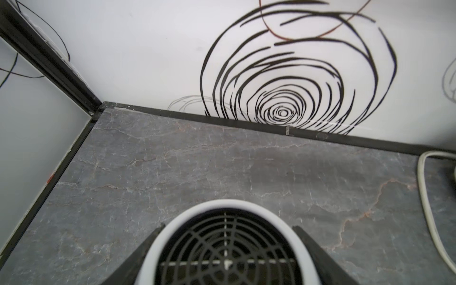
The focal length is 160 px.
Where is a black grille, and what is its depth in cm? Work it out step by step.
Position in the image: (227, 247)
Edges: (165, 247), (289, 247)
Span in pixels = 289 - 165 = 124 px
Physical span ≈ 5.4 cm
Depth = focal length * physical span / span in pixels = 160 * 5.4 / 124 = 7.0 cm
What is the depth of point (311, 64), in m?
0.23
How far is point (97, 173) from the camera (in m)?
0.28
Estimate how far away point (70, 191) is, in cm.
26.7
